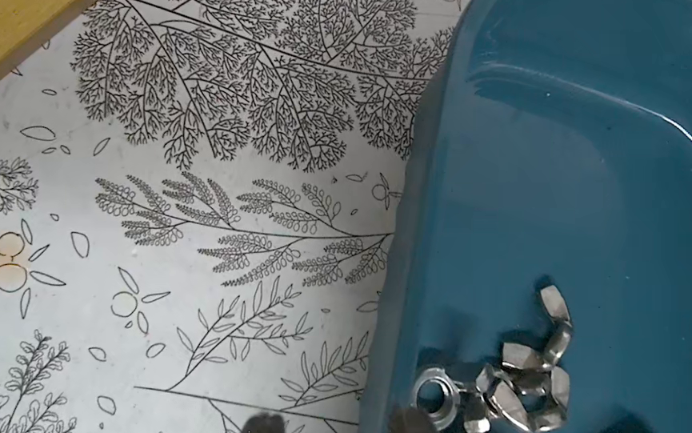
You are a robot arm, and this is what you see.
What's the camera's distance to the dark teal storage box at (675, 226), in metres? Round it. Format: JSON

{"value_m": 0.23}

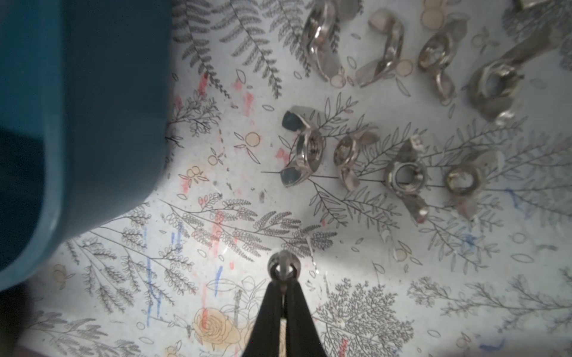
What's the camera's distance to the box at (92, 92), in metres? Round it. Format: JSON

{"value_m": 0.07}

